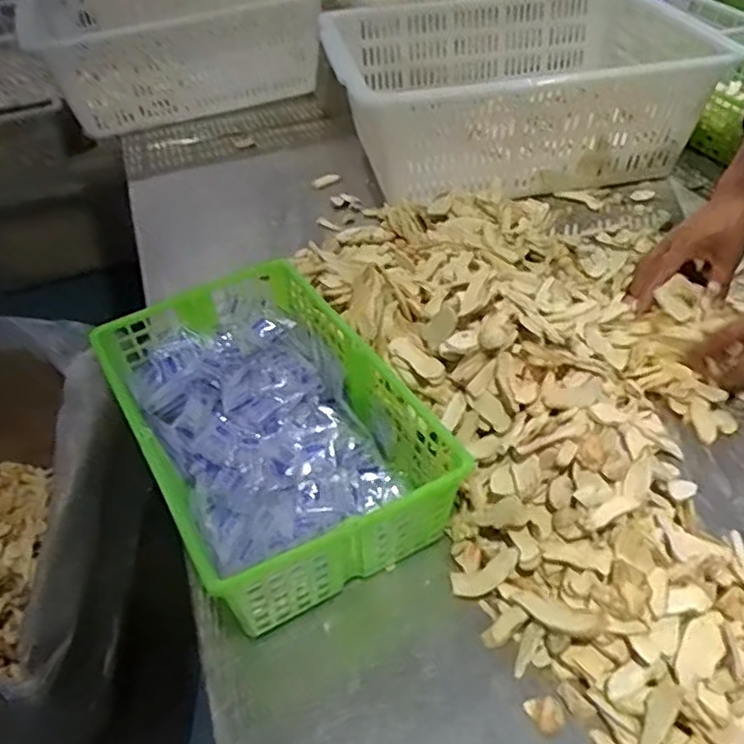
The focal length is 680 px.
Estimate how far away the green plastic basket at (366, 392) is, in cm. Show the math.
Edges: (218, 279), (367, 577)
Physical size ≈ 31.3 cm
Apparent size = sqrt((367 - 218)^2 + (577 - 279)^2) = 333 px
Distance = focal length * physical size / apparent size = 680 * 31.3 / 333 = 63.9 cm
